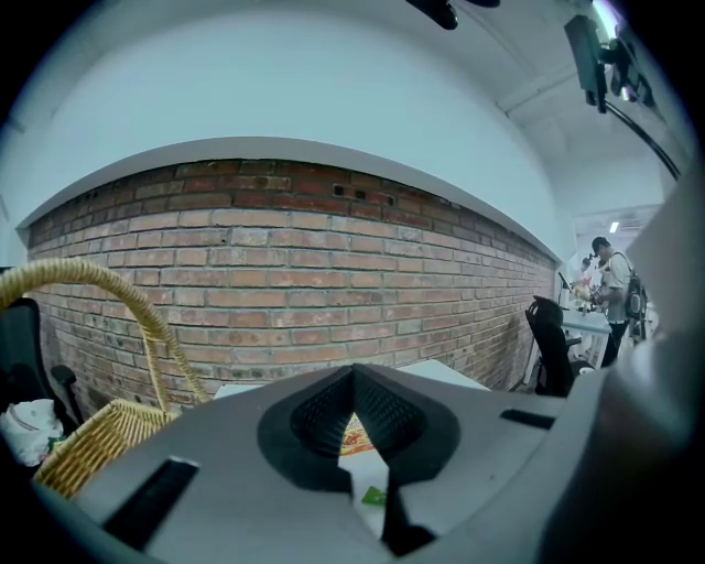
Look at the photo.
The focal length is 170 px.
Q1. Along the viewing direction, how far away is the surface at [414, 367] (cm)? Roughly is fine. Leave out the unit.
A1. 59

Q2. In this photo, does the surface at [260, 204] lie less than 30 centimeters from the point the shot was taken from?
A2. no

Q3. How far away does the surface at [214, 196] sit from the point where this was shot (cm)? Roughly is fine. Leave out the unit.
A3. 38

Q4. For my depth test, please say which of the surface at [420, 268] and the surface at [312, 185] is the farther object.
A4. surface at [420, 268]

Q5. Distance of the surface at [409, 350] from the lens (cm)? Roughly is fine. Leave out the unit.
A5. 61

